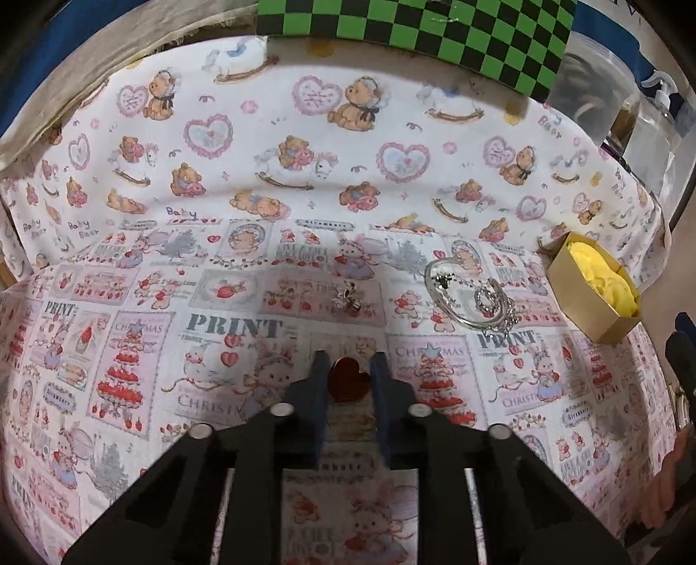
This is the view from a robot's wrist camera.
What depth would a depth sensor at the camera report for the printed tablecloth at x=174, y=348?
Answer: 117 millimeters
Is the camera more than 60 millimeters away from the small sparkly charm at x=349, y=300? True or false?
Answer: True
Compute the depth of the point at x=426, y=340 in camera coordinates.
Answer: 148 millimeters
